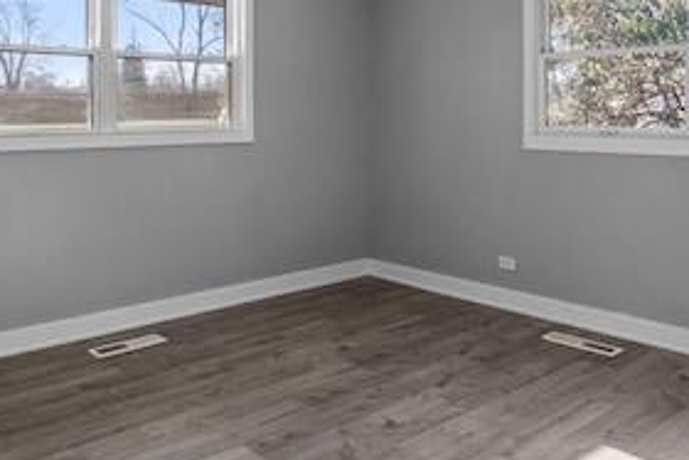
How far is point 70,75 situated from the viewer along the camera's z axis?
4081 mm

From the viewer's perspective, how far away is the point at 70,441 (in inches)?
118

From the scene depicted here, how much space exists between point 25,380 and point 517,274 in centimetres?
312

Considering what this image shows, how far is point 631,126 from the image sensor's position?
4.38 metres

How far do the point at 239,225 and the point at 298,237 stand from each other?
57cm

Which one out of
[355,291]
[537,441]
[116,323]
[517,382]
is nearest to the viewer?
[537,441]

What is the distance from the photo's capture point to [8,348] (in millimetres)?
3938

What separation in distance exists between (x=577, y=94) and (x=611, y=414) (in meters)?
2.11

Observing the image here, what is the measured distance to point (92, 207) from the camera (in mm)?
4201

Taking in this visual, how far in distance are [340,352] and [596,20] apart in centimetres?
261

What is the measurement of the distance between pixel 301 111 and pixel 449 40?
122 cm

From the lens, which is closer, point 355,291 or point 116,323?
point 116,323

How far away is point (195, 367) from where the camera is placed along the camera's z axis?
12.5ft

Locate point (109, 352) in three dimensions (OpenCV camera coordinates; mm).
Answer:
(-1326, 668, 3998)

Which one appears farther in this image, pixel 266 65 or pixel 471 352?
pixel 266 65

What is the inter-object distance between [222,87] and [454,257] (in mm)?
2097

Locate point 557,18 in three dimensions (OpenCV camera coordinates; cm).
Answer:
(140, -141, 460)

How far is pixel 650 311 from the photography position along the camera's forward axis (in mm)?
4339

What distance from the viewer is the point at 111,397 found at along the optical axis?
11.3ft

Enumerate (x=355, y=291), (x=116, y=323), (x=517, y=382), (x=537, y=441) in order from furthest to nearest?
(x=355, y=291) > (x=116, y=323) > (x=517, y=382) > (x=537, y=441)

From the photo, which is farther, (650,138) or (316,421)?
(650,138)

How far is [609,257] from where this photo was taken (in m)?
4.48

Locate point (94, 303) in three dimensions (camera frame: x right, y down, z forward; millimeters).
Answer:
(-1527, 429, 4289)
